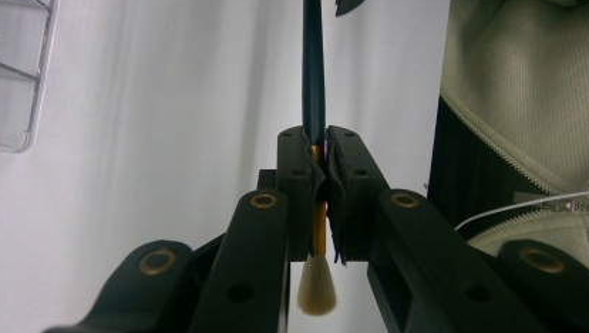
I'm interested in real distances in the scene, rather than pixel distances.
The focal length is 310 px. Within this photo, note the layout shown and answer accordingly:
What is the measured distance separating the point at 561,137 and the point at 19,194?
0.335 m

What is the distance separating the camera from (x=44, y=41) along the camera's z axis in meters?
0.177

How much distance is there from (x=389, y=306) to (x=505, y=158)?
197 mm

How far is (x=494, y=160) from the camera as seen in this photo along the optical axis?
222mm

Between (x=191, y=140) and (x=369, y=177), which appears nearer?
(x=369, y=177)

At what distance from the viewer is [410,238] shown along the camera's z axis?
0.061 metres

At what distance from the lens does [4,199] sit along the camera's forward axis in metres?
0.176

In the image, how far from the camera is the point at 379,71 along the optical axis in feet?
0.642

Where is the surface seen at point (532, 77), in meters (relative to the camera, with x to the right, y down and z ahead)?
(0.170, -0.064, 0.219)

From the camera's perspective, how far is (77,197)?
18.0 cm

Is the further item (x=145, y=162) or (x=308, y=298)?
(x=145, y=162)

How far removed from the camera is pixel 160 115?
0.184m

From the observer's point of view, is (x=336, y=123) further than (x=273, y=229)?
Yes

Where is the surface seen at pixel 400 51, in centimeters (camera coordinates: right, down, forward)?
(6.8, -7.3, 19.7)

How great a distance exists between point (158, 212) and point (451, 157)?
21.4cm

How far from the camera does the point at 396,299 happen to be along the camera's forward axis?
70 mm

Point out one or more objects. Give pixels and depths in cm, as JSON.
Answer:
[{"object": "paintbrush", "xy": [313, 81], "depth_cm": 9.7}]

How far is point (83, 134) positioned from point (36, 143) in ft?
0.087
